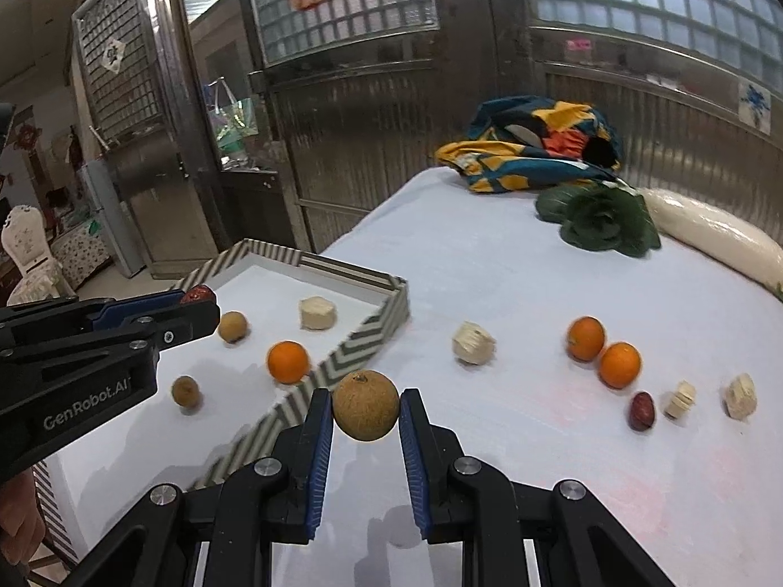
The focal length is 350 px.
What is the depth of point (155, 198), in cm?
182.2
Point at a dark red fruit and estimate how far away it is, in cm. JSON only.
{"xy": [643, 417], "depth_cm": 16.3}
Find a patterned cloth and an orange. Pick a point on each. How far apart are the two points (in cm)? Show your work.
Patterned cloth: at (552, 145), depth: about 47.4 cm
Orange: at (286, 361), depth: about 24.4 cm
Difference in the image plane: about 49.6 cm
Depth difference = 47.4 - 24.4 = 23.0 cm
Straight-line distance = sqrt(difference in the image plane^2 + depth difference^2) = sqrt(49.6^2 + 23.0^2) = 54.7 cm
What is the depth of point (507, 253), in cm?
35.3
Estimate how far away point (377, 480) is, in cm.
18.8
